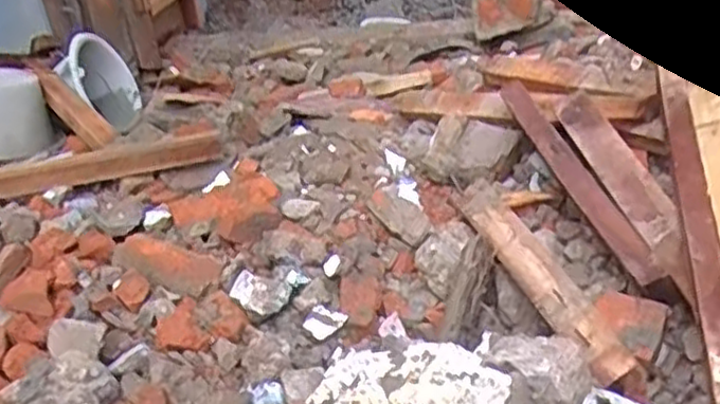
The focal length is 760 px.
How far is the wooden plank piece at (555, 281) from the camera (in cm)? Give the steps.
Edges: (468, 188), (621, 377)
Actual span ≈ 31.2 cm
Span in the image = √((621 − 468)² + (377 − 188)²) = 243 px
Depth = focal length × actual span / span in the image = 760 × 31.2 / 243 = 97.6 cm
